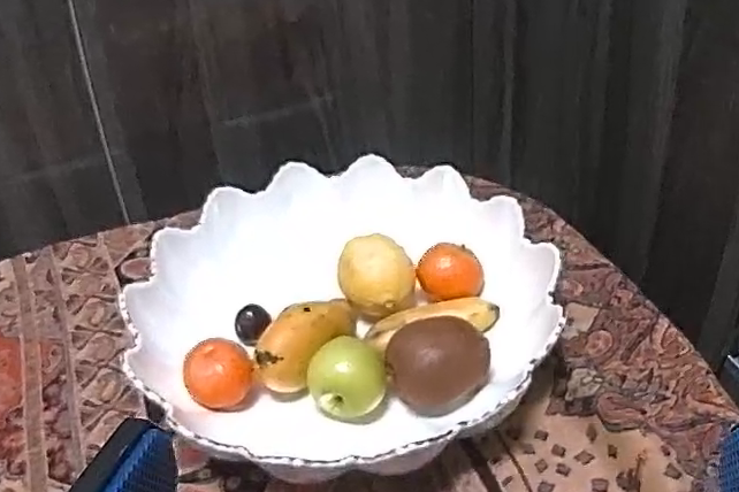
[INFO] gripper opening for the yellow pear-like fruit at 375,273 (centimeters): 5.2
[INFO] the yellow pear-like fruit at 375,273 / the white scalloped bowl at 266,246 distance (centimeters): 10.9
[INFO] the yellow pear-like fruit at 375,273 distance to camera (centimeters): 47.3
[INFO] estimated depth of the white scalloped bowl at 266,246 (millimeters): 532
